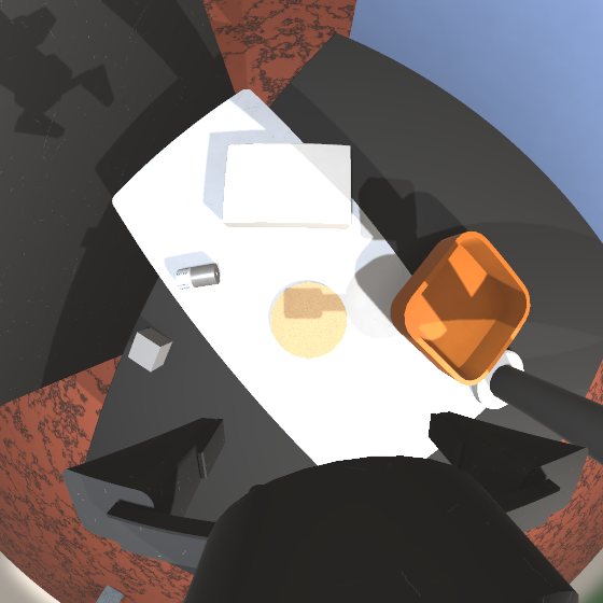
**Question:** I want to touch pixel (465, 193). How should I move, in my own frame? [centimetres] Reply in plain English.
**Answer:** Should be 22cm right, 19cm up and 27cm forward.

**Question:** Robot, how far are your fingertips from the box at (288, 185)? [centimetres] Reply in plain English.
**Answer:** Looks like 29cm.

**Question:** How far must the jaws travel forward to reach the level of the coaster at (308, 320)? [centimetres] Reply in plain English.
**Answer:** Estimated 26cm.

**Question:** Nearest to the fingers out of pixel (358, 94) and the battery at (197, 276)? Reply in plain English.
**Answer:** Should be the battery at (197, 276).

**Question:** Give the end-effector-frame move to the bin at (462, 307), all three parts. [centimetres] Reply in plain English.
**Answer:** Roughly 21cm right, 3cm up and 26cm forward.

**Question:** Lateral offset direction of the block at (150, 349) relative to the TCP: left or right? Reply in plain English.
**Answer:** The block at (150, 349)? left.

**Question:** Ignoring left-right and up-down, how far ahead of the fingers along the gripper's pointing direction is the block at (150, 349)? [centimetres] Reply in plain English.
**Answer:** 23cm or so.

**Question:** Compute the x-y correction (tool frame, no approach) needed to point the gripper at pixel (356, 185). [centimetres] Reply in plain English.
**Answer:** I'd say 6cm right and 19cm up.

